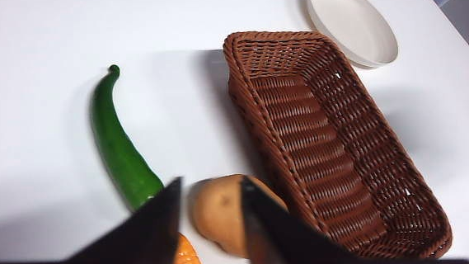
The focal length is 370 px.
**If the image is covered over from the bottom upward, is the cucumber @ (124, 142) hidden before the potato @ (226, 216)?**
No

**If this photo were printed on clear film and viewed from the back, would the potato @ (226, 216) be on the right or left of the cucumber @ (124, 142)?**
Left

**Panning which way, right or left, would be sensible if you want the cucumber @ (124, 142) centred in the shot?**
Left

